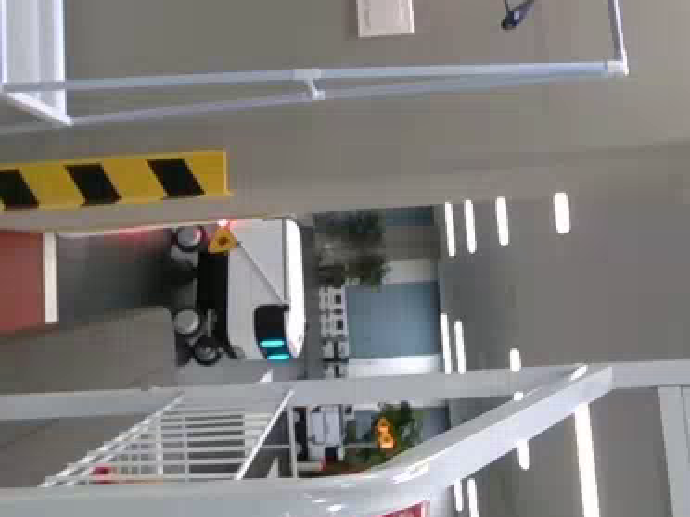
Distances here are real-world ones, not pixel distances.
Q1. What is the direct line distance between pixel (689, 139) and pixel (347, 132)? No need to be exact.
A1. Approx. 0.7 m

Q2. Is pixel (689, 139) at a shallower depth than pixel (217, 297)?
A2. Yes

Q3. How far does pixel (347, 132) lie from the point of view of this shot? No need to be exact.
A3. Approx. 1.5 m

